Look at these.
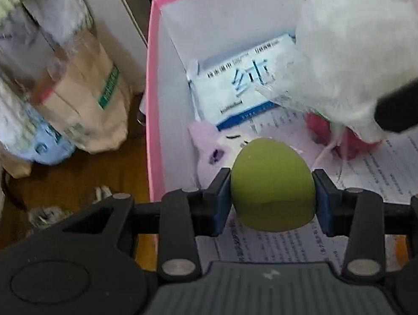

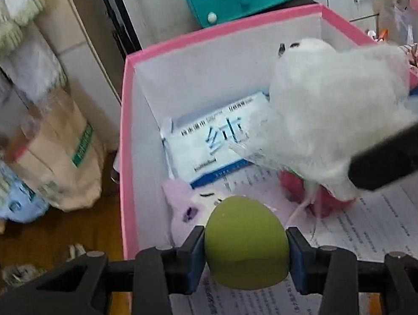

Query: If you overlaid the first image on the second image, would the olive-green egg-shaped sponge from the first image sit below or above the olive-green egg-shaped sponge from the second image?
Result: above
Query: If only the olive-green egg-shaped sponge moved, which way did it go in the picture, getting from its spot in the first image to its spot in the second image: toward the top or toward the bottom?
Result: toward the bottom
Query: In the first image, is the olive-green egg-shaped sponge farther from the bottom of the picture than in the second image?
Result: yes
